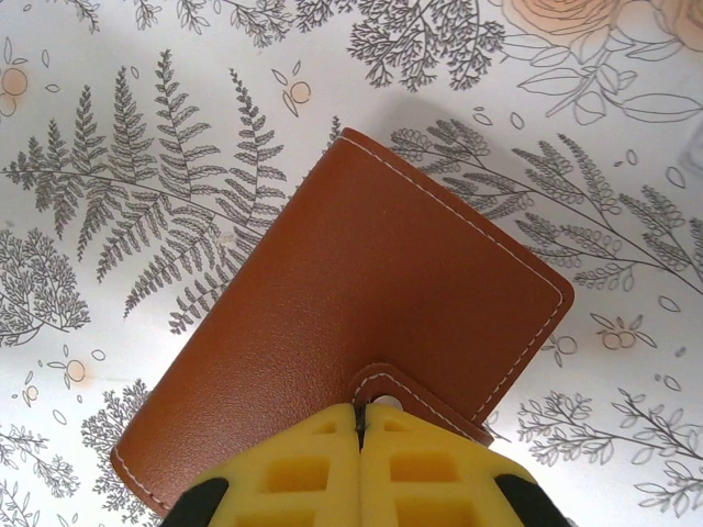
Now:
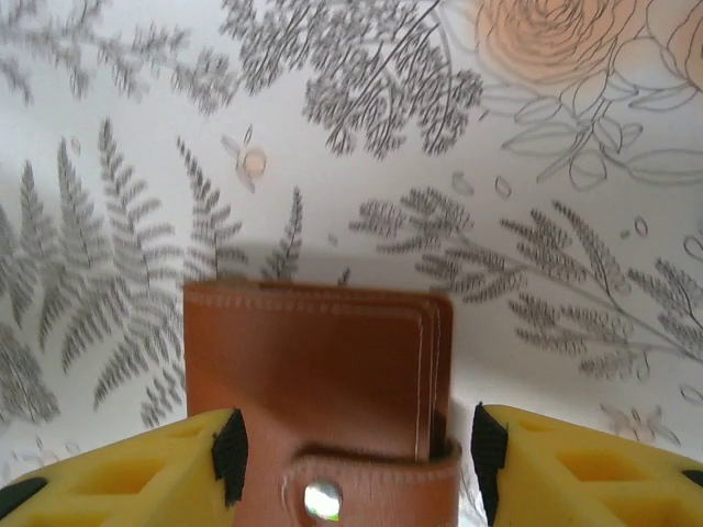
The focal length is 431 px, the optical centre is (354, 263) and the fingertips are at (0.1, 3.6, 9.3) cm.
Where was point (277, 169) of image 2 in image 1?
[320, 98]
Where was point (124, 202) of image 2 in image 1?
[175, 124]
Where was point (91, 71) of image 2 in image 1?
[157, 6]
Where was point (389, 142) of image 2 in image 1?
[421, 78]
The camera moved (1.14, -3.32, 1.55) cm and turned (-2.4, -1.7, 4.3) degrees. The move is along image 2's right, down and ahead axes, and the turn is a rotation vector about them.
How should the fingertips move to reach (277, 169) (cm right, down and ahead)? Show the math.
Same point in image 1: (320, 98)
Lens distortion: small
With the camera's turn undone = (320, 98) rotated by (2.4, 1.7, -4.3) degrees = (319, 80)
Disparity in y = 80 − 169 = -89 px
Pixels from centre = 80 − 263 = -183 px
Depth = (focal length × move down − pixels from centre × move ahead) / disparity = (431 × (-3.32) − (-183) × 1.55) / (-89) = (-1430.92 − (-283.65)) / (-89) = -1147.27 / (-89) = 12.9 cm
Right of the camera = (x − centre x) × depth / focal length = (277 − 354) × 12.9 / 431 = -2.3 cm
Down from the camera = (y − centre y) × depth / focal length = (169 − 263) × 12.9 / 431 = -2.8 cm
From the fingertips = (right, down, depth) − fingertips = (-2.3, -2.8, 12.9) − (0.1, 3.6, 9.3) = (-2.4, -6.4, 3.6) cm
Between the fingers? no
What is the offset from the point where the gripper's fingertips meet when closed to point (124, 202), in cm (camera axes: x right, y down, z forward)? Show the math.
Same point in image 1: (175, 124)
Lens distortion: small
With the camera's turn undone = (175, 124) rotated by (2.4, 1.7, -4.3) degrees = (177, 119)
Disparity in y = 119 − 202 = -83 px
Pixels from centre = 119 − 263 = -144 px
Depth = (focal length × move down − pixels from centre × move ahead) / disparity = (431 × (-3.32) − (-144) × 1.55) / (-83) = (-1430.92 − (-223.2)) / (-83) = -1207.72 / (-83) = 14.6 cm
Right of the camera = (x − centre x) × depth / focal length = (124 − 354) × 14.6 / 431 = -7.8 cm
Down from the camera = (y − centre y) × depth / focal length = (202 − 263) × 14.6 / 431 = -2.1 cm
From the fingertips = (right, down, depth) − fingertips = (-7.8, -2.1, 14.6) − (0.1, 3.6, 9.3) = (-7.9, -5.7, 5.3) cm
Between the fingers? no
